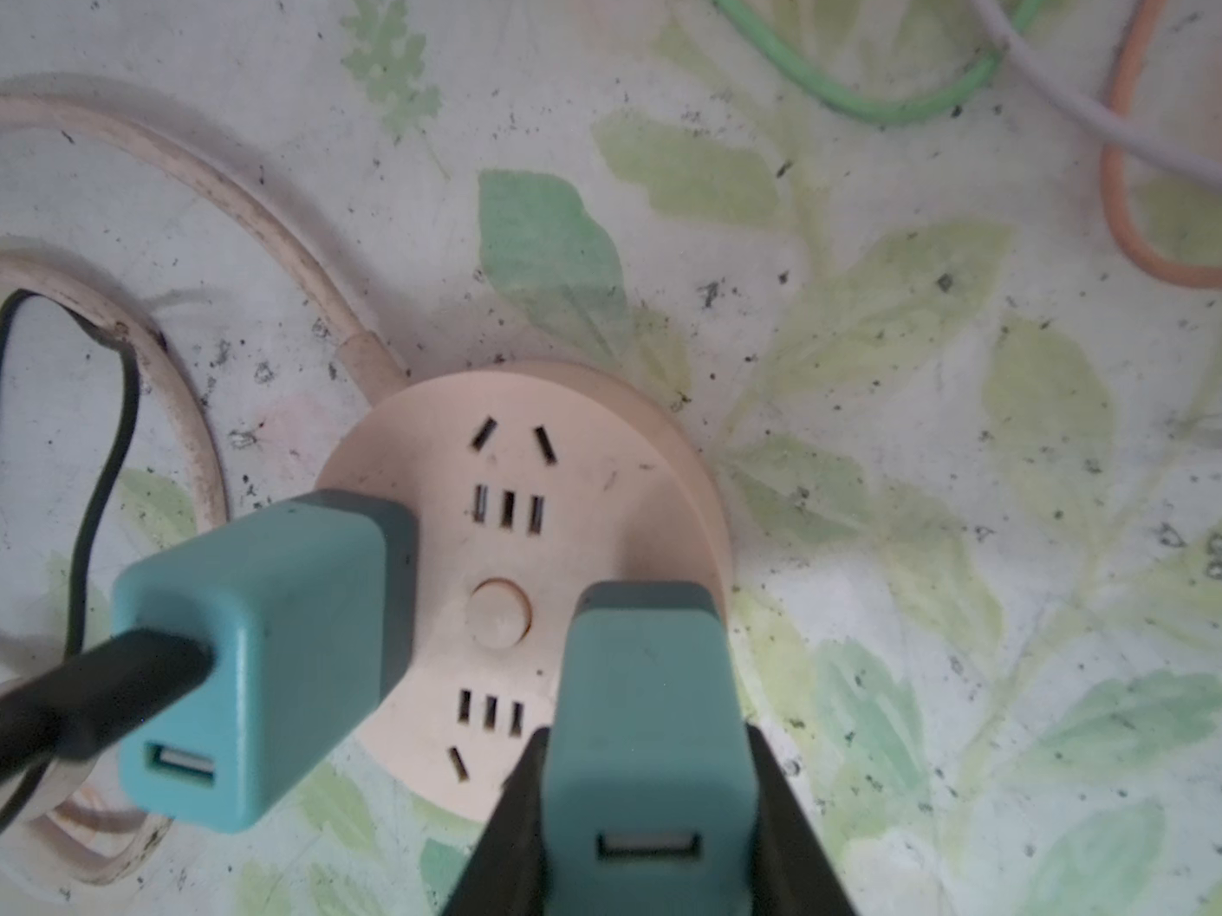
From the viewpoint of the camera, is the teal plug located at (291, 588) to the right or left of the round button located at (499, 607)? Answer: Left.
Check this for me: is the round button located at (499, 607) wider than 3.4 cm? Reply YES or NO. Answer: NO.
